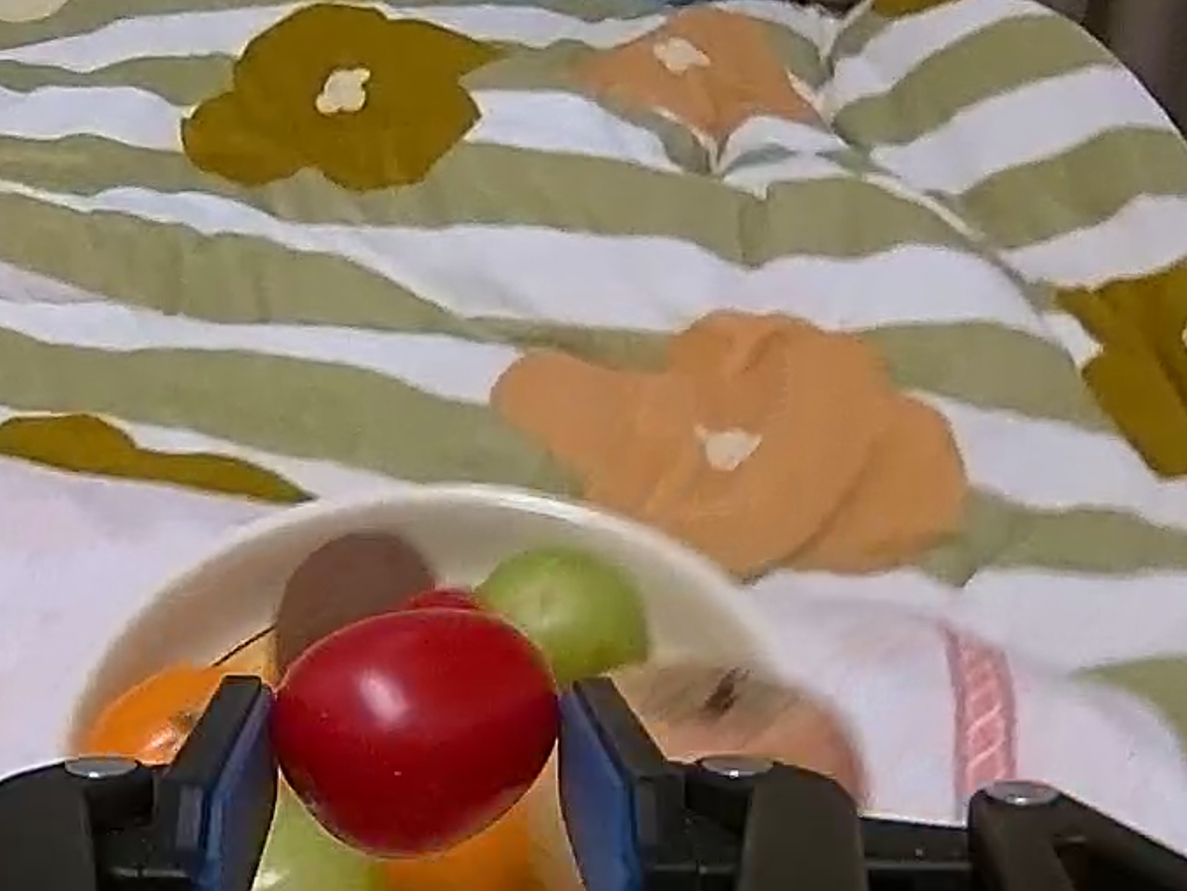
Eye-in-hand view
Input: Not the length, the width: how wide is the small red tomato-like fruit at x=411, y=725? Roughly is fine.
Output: 3 centimetres
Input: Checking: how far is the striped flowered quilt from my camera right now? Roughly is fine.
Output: 80 centimetres
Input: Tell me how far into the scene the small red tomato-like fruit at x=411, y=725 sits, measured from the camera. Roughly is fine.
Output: 13 centimetres
